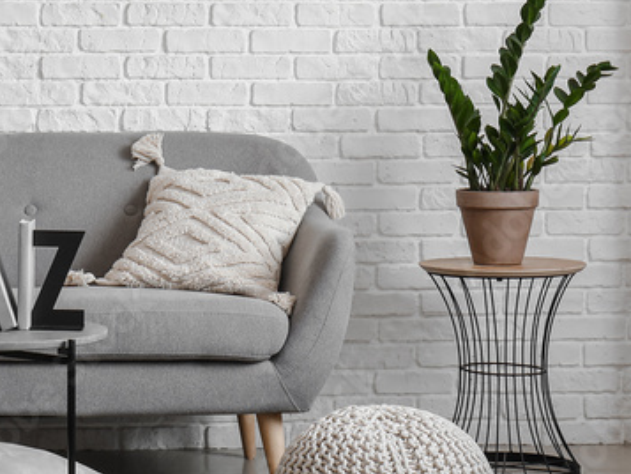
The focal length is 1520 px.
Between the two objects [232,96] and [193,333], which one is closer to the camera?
[193,333]

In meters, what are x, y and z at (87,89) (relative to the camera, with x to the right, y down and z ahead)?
(-0.70, -0.45, 4.63)

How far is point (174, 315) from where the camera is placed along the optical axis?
3.78 metres

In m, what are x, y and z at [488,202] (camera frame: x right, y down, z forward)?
(0.48, -0.10, 4.31)

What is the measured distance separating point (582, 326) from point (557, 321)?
0.08 m

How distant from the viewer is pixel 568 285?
489cm

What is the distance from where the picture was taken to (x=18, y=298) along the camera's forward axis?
3.15 m

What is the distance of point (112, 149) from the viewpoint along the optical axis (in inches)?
177

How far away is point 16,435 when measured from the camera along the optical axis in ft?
14.9

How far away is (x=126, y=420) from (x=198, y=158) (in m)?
0.85

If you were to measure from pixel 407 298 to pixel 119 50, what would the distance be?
1178mm

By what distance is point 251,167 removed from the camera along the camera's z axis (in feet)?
14.8

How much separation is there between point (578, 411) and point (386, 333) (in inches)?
26.0

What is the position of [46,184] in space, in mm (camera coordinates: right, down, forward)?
(-784, -151, 4401)

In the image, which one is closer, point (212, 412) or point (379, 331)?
point (212, 412)

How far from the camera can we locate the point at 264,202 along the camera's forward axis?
420 cm

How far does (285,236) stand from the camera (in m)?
4.17

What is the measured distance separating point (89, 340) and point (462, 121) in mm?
1604

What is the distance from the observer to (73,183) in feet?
14.5

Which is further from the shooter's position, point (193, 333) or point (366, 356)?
point (366, 356)

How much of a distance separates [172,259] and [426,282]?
102 centimetres
